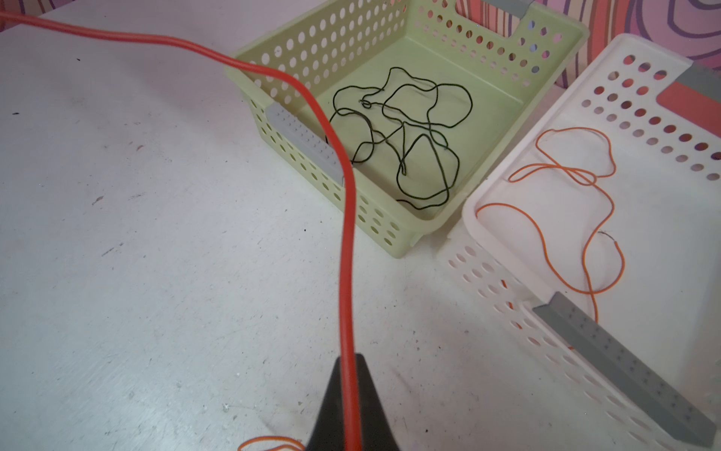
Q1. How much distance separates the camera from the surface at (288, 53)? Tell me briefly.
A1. It's roughly 24.3 centimeters from the lens.

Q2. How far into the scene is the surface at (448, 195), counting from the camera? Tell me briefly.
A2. About 25.2 centimeters.

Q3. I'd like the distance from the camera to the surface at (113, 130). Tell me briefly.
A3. Around 27.9 centimeters.

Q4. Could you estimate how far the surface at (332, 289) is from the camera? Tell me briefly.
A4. Around 21.5 centimeters.

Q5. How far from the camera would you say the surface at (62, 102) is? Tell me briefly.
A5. Its depth is about 29.2 centimeters.

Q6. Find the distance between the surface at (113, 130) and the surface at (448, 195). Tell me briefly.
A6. ~36.7 centimeters

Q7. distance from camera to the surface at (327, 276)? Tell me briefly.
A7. I'd estimate 22.0 centimeters.

